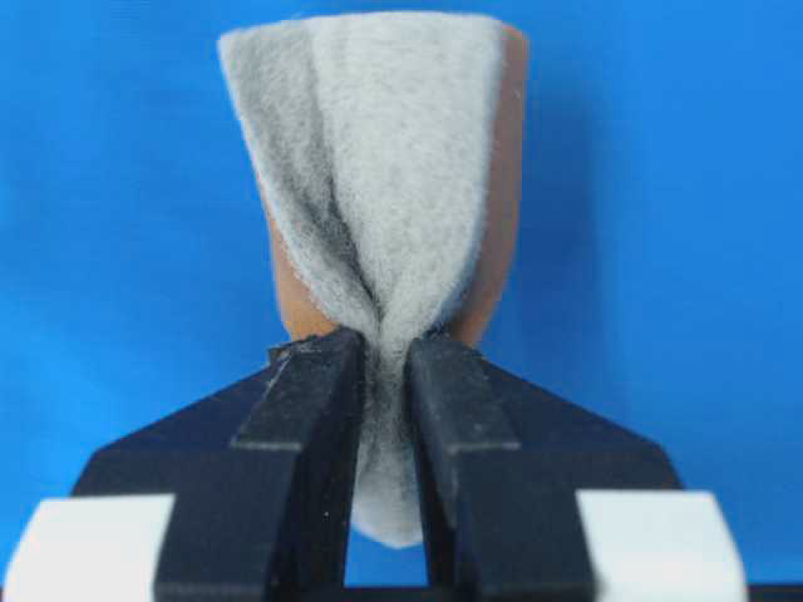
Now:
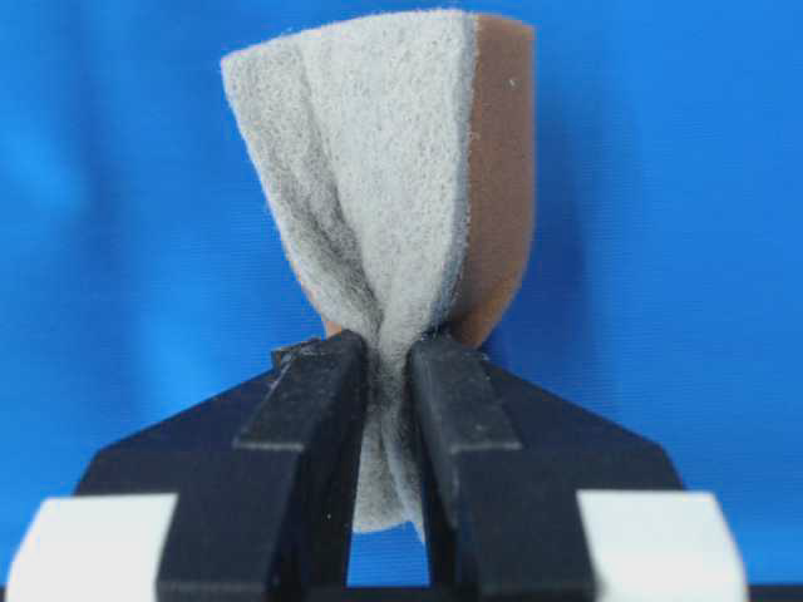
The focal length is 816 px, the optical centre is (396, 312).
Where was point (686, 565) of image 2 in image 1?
on the gripper
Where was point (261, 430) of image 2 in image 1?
on the gripper
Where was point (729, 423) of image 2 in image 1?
hidden
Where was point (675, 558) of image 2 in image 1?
on the gripper
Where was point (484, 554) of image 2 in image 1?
on the gripper
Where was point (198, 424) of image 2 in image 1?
on the gripper
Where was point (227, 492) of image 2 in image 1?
on the gripper
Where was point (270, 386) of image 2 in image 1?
on the gripper
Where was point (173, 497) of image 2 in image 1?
on the gripper
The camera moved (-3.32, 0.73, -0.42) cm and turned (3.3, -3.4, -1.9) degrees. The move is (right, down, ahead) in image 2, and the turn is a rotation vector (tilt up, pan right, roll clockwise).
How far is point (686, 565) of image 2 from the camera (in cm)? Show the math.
Match in image 1: it moves with the camera, so can't triangulate
Estimated depth ≈ 7.0 cm
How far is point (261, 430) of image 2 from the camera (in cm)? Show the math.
Match in image 1: it moves with the camera, so can't triangulate
Estimated depth ≈ 9.3 cm
